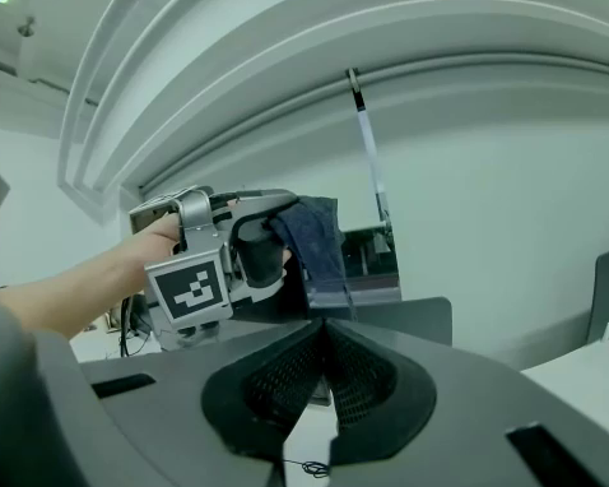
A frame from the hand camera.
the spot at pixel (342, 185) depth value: 67.3 centimeters
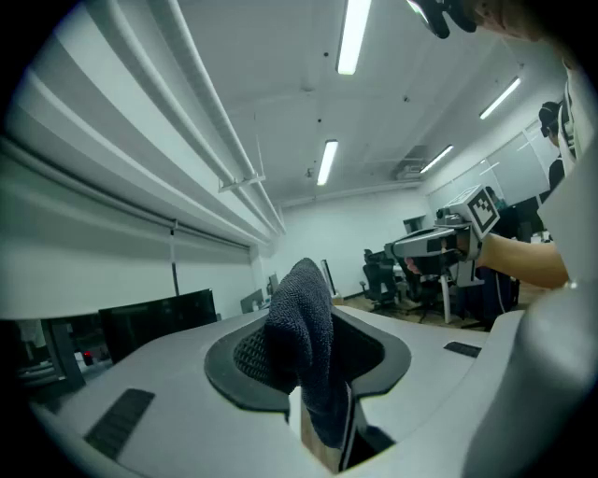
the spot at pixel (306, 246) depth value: 352.1 centimeters
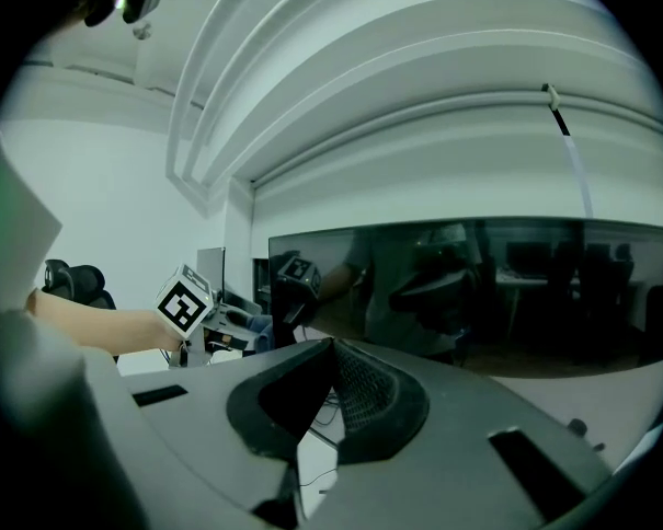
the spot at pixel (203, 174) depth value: 139.8 centimeters
